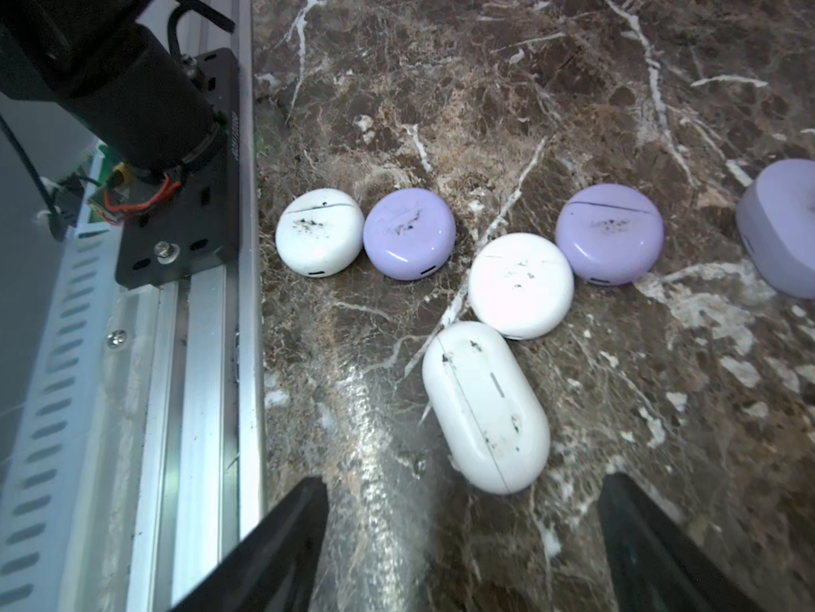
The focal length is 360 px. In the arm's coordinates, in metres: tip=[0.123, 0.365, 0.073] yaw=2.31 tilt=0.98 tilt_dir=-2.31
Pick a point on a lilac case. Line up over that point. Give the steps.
Lilac case: at (408, 226)
Spot straight below the gripper: (480, 501)
Error right in the image ≈ -0.031 m
Error up in the image ≈ 0.114 m
Image right, in the arm's axes = (cos(yaw), sin(yaw)) = (cos(2.31), sin(2.31)) = (-0.674, 0.739)
Image up, in the arm's axes = (-sin(yaw), cos(yaw)) = (-0.739, -0.674)
Move = error right × image right + error up × image up = -0.031 × (-0.674, 0.739) + 0.114 × (-0.739, -0.674) = (-0.063, -0.100) m
New position = tip + move = (0.123, 0.365) + (-0.063, -0.100) = (0.060, 0.265) m
Length of the move = √((-0.063)² + (-0.100)²) = 0.118 m
Lined up to begin with (within 0.02 m)? 0.118 ≥ 0.02, so no
